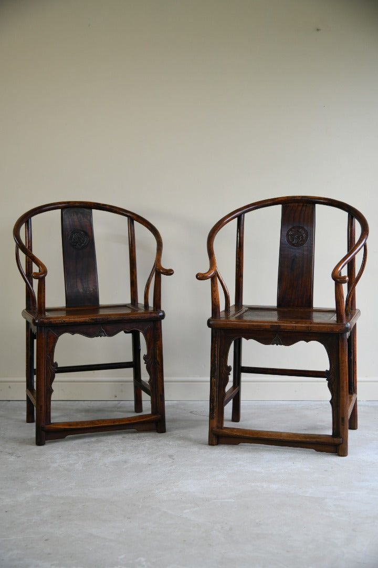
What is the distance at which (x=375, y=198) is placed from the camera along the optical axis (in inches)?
105

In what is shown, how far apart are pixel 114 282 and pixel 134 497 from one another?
1.33 m

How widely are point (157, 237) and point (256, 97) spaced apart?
3.10 feet

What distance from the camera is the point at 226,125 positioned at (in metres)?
2.71

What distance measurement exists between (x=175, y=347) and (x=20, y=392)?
31.8 inches

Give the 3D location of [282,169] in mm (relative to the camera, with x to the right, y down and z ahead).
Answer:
(456, -561, 2703)

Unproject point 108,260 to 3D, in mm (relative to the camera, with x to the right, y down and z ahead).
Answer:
(-402, -119, 2758)

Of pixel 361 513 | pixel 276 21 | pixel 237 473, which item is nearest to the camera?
pixel 361 513

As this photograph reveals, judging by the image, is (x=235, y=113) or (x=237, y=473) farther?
(x=235, y=113)

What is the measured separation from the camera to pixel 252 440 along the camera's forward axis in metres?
2.00

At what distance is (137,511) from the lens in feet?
4.98

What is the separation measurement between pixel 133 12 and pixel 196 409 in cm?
195

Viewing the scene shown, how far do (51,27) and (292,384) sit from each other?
6.97 ft

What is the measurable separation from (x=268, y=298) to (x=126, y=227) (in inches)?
31.0

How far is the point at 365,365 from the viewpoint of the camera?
2.72m

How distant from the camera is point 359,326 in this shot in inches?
107

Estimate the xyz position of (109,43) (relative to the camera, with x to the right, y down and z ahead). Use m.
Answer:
(-0.39, -1.18, 2.72)

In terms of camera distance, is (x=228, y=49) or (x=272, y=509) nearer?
(x=272, y=509)

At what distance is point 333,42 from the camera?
2.67 metres

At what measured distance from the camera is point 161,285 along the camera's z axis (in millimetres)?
2791

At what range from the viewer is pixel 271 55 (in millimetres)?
2699

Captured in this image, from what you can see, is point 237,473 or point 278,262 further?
point 278,262

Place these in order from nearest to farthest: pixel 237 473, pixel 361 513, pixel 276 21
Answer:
pixel 361 513 < pixel 237 473 < pixel 276 21
